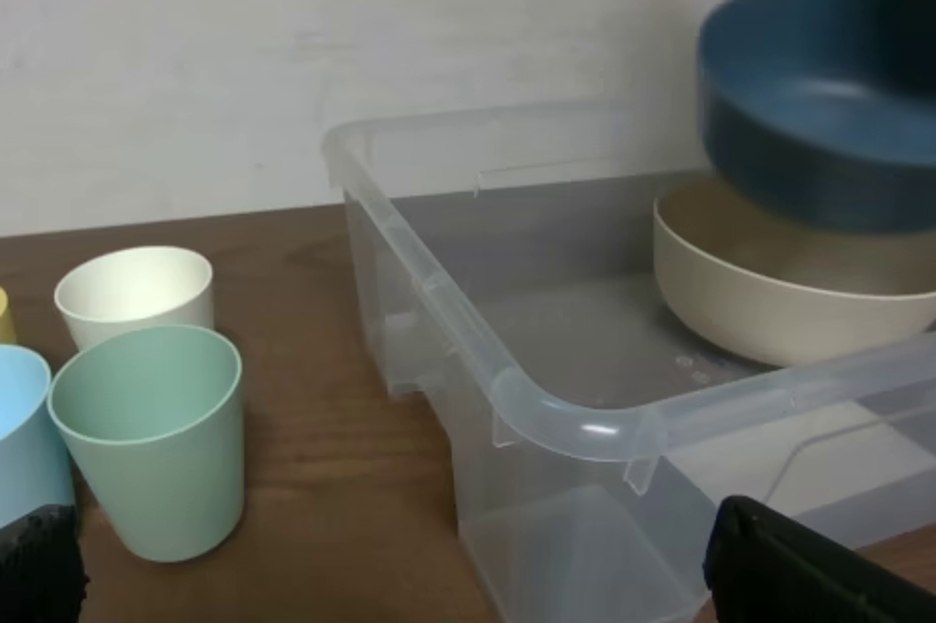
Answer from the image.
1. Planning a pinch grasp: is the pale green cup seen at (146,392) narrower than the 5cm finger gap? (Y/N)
N.
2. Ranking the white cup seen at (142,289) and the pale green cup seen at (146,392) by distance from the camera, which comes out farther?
The white cup.
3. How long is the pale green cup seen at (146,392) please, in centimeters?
10cm.
